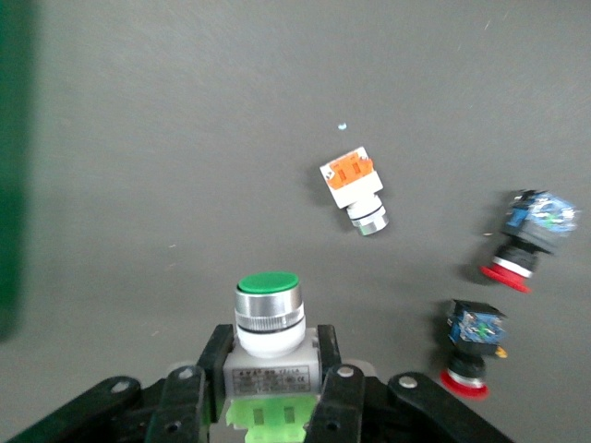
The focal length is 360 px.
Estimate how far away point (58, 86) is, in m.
0.28
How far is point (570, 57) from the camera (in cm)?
27.1
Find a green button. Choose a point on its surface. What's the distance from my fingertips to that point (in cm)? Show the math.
Where the fingertips would meet: pixel (275, 360), depth ≈ 16.4 cm
Green button: pixel (265, 281), depth ≈ 14.6 cm
Forward = object depth - fingertip depth = 14.6 - 16.4 = -1.8 cm
Right of the fingertips ≈ -0.3 cm
Down from the fingertips ≈ -3.9 cm
Total distance = √(forward² + right² + down²) = √((-1.8)² + (-0.3)² + (-3.9)²) = 4.3 cm
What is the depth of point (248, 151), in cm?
29.2
